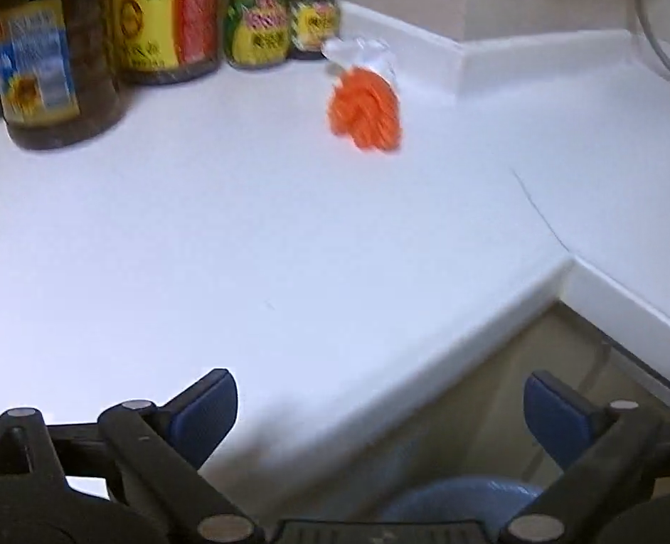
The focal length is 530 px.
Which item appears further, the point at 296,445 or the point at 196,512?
the point at 296,445

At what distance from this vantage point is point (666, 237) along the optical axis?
0.345 meters

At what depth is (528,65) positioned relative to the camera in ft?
1.744

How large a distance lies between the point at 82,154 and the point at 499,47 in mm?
410

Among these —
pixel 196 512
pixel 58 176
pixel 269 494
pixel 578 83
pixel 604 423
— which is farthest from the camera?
pixel 578 83

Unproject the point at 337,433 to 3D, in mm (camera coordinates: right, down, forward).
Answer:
(0, 74, 235)

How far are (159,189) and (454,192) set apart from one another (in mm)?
209

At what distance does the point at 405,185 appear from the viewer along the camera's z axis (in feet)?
1.224

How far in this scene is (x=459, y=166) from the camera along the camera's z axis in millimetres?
396

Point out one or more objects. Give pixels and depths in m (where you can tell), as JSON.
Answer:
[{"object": "white counter", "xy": [225, 239], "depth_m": 0.318}, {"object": "orange mesh wad", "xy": [365, 111]}, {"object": "bag-lined trash bin", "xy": [459, 491], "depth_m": 0.450}]

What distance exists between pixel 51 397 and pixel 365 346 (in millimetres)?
158

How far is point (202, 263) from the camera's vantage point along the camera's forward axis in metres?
0.301

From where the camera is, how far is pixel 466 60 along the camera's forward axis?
46.7 centimetres

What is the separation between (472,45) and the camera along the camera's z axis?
18.58 inches

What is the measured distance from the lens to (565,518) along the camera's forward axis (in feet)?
0.197

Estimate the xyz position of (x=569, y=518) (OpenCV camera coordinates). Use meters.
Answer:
(0.030, 0.033, 0.059)

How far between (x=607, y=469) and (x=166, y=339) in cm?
22.5

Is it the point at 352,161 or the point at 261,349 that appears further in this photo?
the point at 352,161
